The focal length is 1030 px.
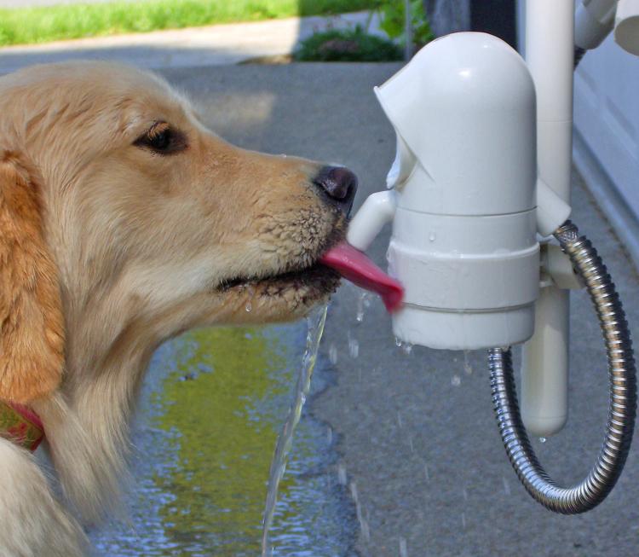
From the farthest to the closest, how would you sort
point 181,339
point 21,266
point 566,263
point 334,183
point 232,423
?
point 181,339 → point 232,423 → point 334,183 → point 21,266 → point 566,263

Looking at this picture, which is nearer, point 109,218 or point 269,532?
point 109,218

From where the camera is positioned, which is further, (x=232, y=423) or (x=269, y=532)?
(x=232, y=423)

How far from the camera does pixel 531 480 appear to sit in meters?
2.25

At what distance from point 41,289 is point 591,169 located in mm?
4916

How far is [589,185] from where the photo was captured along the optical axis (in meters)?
6.36

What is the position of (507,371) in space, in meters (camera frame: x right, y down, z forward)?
(0.43, 0.21, 2.36)

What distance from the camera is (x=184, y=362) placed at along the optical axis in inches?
193

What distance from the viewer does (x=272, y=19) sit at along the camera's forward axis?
13805 mm

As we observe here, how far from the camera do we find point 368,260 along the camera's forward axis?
2176 mm

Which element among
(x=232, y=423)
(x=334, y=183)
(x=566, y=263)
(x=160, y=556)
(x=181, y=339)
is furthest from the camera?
(x=181, y=339)

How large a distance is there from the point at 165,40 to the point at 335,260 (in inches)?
409

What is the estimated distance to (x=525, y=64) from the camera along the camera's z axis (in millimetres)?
1730

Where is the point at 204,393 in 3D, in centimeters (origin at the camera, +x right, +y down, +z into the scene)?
(-51, 51, 454)

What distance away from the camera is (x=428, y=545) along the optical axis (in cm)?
332

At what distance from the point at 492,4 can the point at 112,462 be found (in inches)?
179

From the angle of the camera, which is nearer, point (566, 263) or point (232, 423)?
point (566, 263)

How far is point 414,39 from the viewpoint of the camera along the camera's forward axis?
9.98m

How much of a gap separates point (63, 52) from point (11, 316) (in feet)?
32.6

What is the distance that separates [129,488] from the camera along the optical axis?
2.73 meters

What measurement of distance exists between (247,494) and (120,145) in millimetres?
1683

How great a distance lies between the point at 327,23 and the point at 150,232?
1030 cm

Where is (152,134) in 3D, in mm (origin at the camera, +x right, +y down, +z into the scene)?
(-410, -355, 2533)
